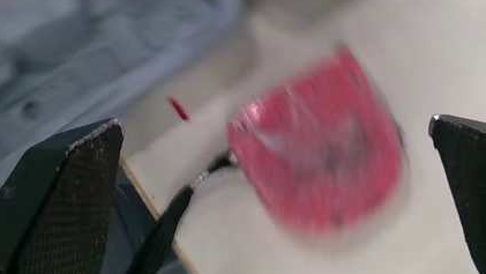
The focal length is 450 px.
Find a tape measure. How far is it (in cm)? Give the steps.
Position in the image: (319, 153)
Edges: (281, 85), (363, 218)
Size in pixels = √((363 − 281)² + (218 − 85)²) = 156 px
True size ≈ 5.6 cm
Distance = focal length × true size ÷ size in pixels = 450 × 5.6 ÷ 156 = 16.2 cm
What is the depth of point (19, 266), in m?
0.056
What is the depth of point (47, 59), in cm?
17.3
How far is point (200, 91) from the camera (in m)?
0.178
